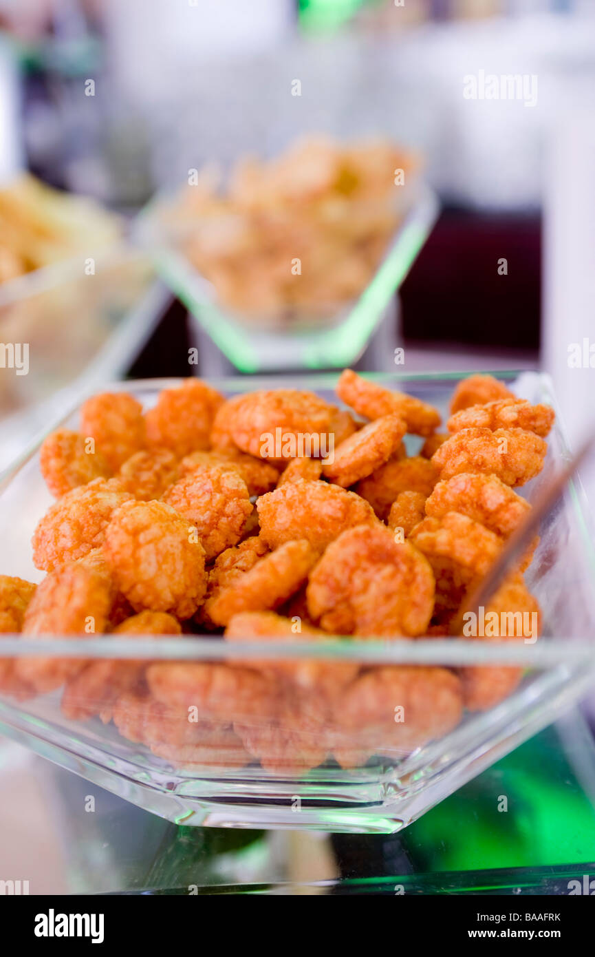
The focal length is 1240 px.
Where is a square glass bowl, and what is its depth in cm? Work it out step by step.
Position in the image: (281, 332)
Edge pixels: (184, 303), (402, 280)
Apparent size = √((402 − 184)² + (303 − 280)²) = 219 px
Physical size ≈ 12.6 cm
Depth = focal length × physical size / apparent size = 1240 × 12.6 / 219 = 71.3 cm
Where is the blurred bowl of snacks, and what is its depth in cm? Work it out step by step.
Position in the image: (293, 248)
Edge pixels: (169, 282), (436, 205)
Apparent size = √((436 − 169)² + (282 − 205)²) = 278 px
Physical size ≈ 15.8 cm
Depth = focal length × physical size / apparent size = 1240 × 15.8 / 278 = 70.5 cm
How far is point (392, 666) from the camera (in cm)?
35.2
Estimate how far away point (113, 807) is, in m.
0.428
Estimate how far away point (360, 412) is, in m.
0.459
